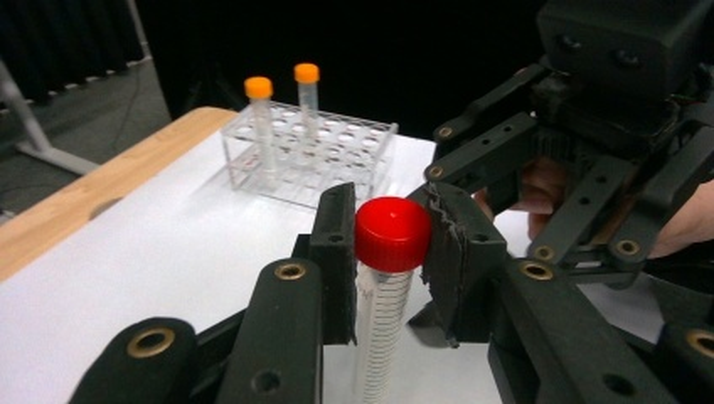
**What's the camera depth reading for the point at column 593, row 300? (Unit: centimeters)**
29.9

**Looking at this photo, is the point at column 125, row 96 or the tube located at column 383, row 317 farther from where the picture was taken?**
point at column 125, row 96

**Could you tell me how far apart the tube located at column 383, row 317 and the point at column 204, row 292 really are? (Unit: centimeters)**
22.7

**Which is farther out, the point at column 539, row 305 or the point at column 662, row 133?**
point at column 662, row 133

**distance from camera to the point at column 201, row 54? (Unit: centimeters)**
129.7

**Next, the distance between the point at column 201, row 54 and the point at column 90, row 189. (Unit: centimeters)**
105.4

